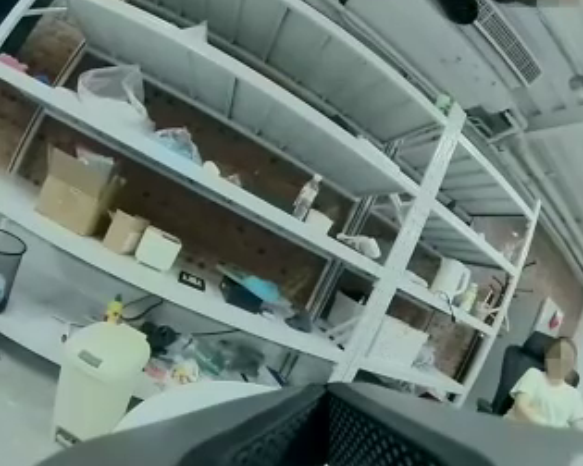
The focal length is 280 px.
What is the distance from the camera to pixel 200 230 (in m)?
1.560

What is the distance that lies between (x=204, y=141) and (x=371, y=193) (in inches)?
39.51

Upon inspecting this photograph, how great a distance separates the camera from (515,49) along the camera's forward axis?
4.055 feet

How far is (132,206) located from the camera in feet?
4.762

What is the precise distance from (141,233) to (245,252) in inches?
27.19

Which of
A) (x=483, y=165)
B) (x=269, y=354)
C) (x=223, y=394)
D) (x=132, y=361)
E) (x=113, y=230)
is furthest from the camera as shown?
(x=269, y=354)

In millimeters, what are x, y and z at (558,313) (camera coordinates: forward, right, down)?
(1805, 2357, 713)

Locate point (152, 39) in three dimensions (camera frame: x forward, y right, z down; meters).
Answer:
(0.966, -0.578, -0.790)

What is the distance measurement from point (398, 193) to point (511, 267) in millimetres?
952

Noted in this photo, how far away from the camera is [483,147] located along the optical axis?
207.2 centimetres

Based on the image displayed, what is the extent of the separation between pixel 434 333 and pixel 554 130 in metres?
1.957

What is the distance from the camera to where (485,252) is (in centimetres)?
138.5

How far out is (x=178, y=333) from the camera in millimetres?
1414

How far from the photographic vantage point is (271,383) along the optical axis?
1.318m

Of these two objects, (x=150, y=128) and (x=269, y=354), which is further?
(x=269, y=354)

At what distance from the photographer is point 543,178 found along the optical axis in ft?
6.217

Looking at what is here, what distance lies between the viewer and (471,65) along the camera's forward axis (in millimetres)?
1478

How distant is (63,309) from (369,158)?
1.516 metres

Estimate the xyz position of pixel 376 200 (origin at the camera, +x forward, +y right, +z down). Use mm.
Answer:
(1785, 561, -217)

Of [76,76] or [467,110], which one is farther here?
[467,110]

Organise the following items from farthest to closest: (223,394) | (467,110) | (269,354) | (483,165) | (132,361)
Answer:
(467,110) > (269,354) > (483,165) > (132,361) > (223,394)

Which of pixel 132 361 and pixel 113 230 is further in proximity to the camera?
pixel 113 230

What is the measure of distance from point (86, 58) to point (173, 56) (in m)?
0.762
